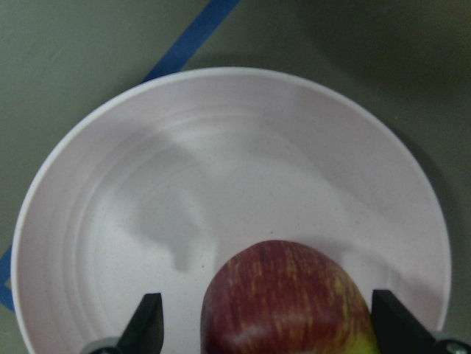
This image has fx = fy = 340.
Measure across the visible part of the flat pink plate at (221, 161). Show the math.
Actual span ≈ 18.1 cm
Edges: (16, 228), (431, 188)
Span in pixels = sqrt((431 - 16)^2 + (228 - 188)^2) = 417 px
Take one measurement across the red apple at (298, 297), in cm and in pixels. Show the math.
Actual span ≈ 6.5 cm
Edges: (205, 297), (362, 297)
Span in pixels = 362 - 205 = 157 px
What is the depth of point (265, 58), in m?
0.16
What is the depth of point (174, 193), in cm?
16.9
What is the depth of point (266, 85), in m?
0.14
